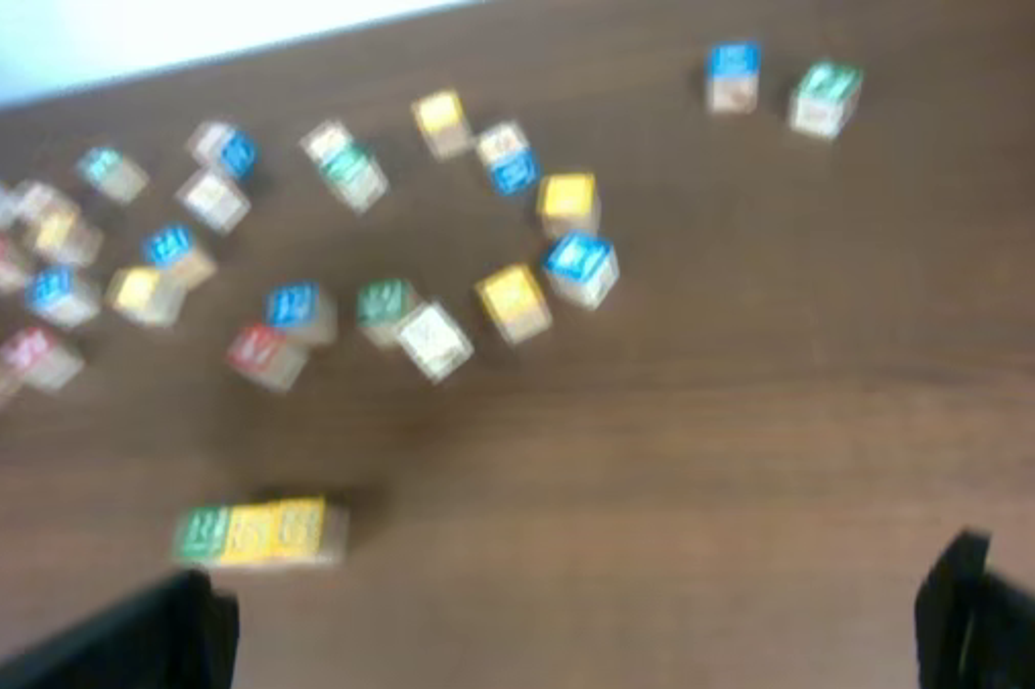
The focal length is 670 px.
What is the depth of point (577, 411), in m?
0.40
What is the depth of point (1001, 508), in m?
0.33
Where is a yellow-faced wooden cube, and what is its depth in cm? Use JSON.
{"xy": [569, 193], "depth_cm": 43.6}
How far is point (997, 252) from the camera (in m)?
0.39
